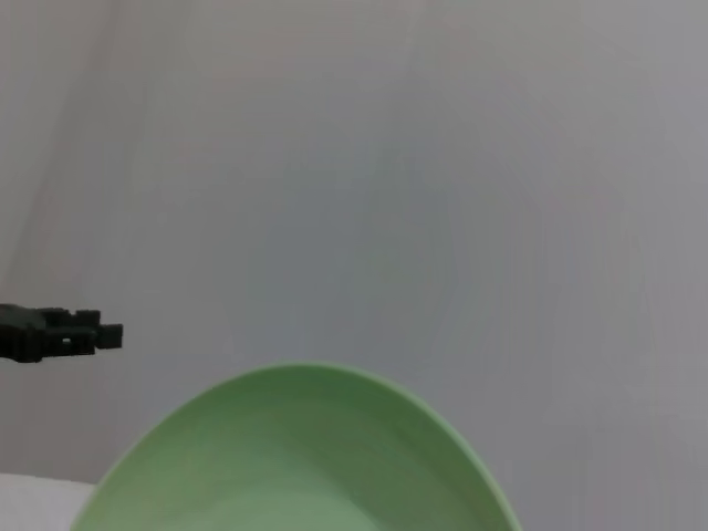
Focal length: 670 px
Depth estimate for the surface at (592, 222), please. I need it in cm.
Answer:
53.4 cm
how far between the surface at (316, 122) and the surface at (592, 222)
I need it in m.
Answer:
0.338 m
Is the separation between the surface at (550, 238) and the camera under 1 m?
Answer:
Yes
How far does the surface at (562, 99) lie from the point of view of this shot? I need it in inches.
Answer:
22.4 in
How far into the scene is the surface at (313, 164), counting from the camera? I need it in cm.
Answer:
73.9 cm
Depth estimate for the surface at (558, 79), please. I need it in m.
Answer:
0.576 m
